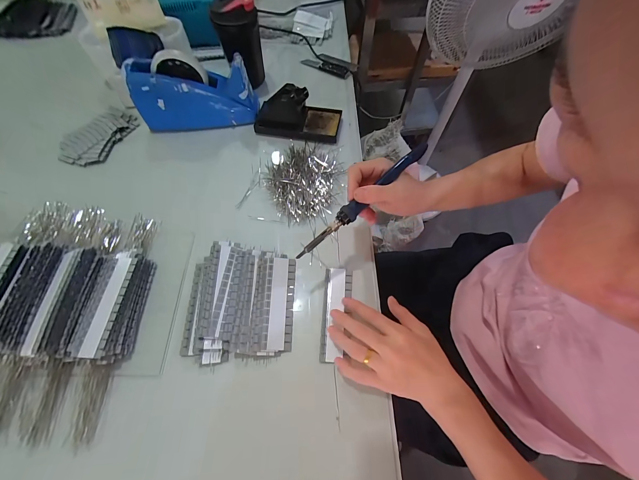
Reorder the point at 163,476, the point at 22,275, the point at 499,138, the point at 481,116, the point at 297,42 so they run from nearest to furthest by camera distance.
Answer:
the point at 163,476 → the point at 22,275 → the point at 297,42 → the point at 481,116 → the point at 499,138

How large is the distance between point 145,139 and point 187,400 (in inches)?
18.10

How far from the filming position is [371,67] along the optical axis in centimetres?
125.9

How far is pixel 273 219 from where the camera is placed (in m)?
0.45

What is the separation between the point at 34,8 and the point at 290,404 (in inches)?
41.12

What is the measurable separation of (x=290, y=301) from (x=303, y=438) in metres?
0.16

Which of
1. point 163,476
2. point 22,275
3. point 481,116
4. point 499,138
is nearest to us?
point 163,476

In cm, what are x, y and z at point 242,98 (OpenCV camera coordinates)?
(-14.2, -26.2, 50.5)

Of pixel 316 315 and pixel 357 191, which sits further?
pixel 316 315

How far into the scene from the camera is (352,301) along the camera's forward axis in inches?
13.83

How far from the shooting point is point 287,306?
0.38 m

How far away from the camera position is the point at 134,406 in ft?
1.09

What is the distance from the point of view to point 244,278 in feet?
1.27

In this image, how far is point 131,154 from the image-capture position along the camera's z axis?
1.632 feet

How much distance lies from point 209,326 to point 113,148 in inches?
16.05

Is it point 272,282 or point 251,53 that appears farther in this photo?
point 251,53

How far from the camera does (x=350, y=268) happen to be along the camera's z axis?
406mm

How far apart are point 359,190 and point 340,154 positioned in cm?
20.9

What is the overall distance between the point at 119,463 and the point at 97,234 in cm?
30.4

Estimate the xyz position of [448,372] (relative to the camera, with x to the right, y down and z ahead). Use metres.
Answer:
(0.146, 0.149, 0.307)

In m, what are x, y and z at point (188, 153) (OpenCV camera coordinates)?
(-0.234, -0.155, 0.489)

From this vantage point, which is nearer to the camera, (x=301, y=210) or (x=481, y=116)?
(x=301, y=210)

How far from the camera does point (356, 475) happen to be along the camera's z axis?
0.30 meters
